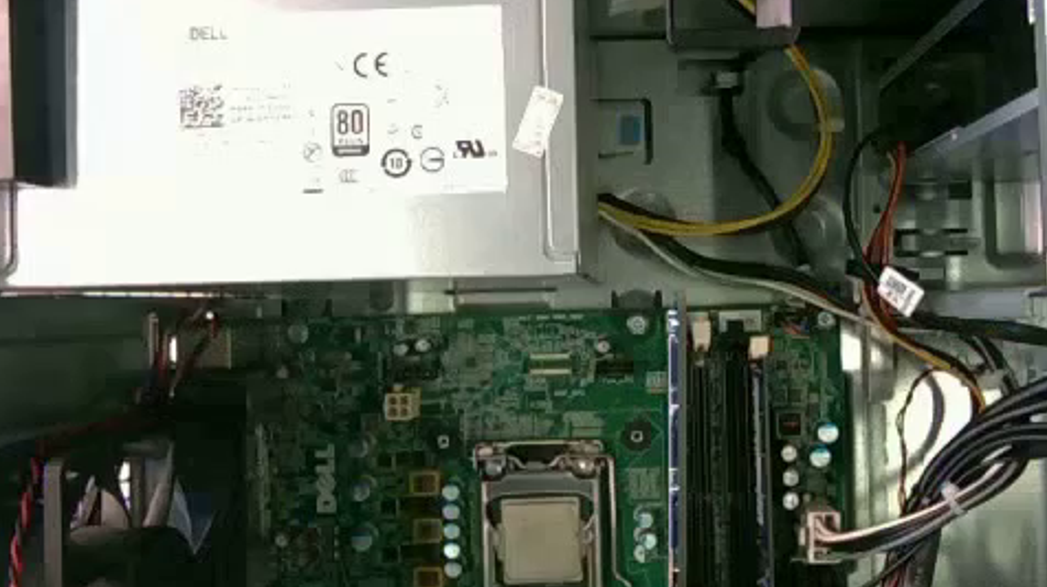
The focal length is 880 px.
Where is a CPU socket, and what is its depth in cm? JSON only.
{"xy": [542, 495], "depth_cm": 33.3}
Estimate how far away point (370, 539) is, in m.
0.335
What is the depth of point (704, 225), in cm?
32.7
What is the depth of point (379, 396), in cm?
33.6
